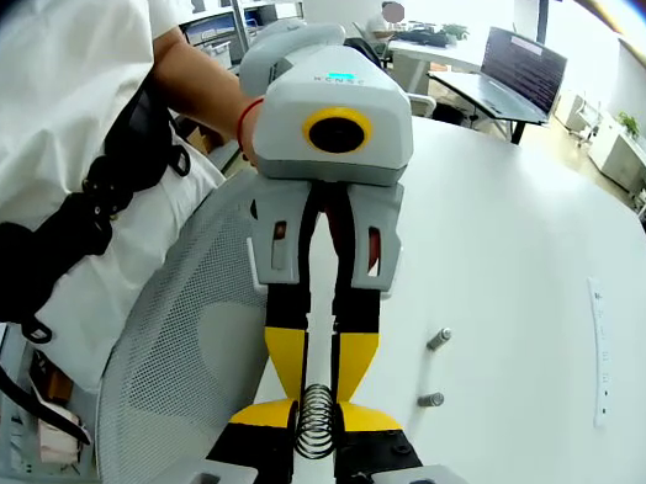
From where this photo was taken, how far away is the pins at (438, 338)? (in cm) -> Along the camera's viewing axis, the pins at (438, 338) is 26.7 cm out.
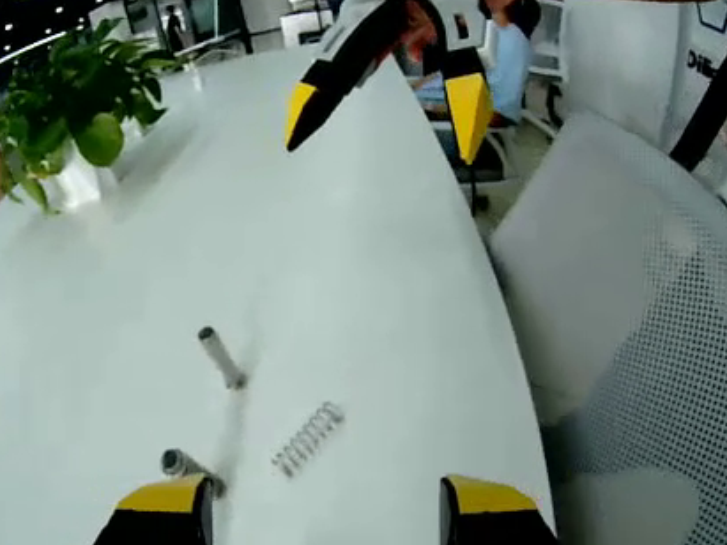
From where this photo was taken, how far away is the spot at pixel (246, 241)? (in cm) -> Along the camera's viewing axis, the spot at pixel (246, 241) is 37.0 cm out.
